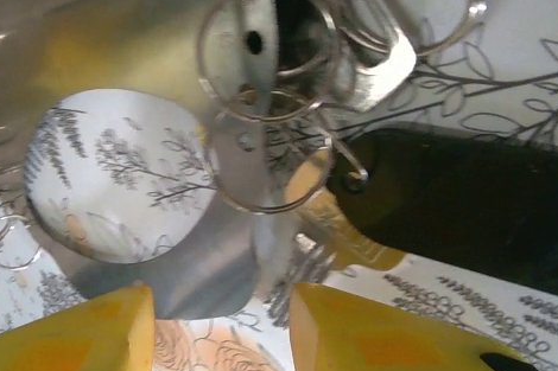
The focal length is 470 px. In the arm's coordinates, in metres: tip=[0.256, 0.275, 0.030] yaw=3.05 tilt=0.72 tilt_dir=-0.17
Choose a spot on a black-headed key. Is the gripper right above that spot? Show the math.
Black-headed key: pixel (475, 204)
Spot straight below the gripper: (275, 262)
Error right in the picture ~ 0.036 m
Error up in the picture ~ 0.029 m
Picture right, in the arm's axes = (cos(yaw), sin(yaw)) = (cos(3.05), sin(3.05)) = (-0.996, 0.091)
Picture up, in the arm's axes = (-sin(yaw), cos(yaw)) = (-0.091, -0.996)
Move = error right * picture right + error up * picture up = 0.036 * (-0.996, 0.091) + 0.029 * (-0.091, -0.996) = (-0.038, -0.026) m
Goal = tip + move = (0.256, 0.275) + (-0.038, -0.026) = (0.218, 0.249) m
Distance to move = sqrt((-0.038)**2 + (-0.026)**2) = 0.046 m
Lined up (within 0.02 m)? 0.046 >= 0.02, so no
